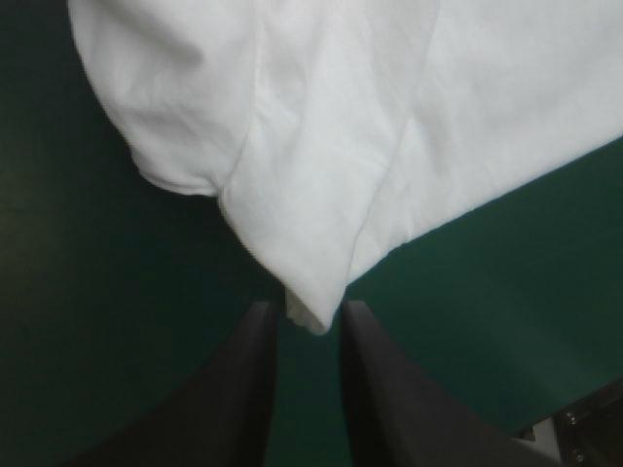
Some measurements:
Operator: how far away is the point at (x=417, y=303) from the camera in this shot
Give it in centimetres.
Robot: Roughly 21.9 cm.
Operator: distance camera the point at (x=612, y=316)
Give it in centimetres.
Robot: It's roughly 24.8 cm from the lens.
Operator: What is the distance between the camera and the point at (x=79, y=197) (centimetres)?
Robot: About 17.6 cm from the camera.
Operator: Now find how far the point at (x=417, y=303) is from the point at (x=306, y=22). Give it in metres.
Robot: The distance is about 0.130 m.
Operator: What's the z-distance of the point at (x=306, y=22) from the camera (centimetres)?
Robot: Estimated at 15.6 cm.
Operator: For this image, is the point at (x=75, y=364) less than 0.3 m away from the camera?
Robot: Yes
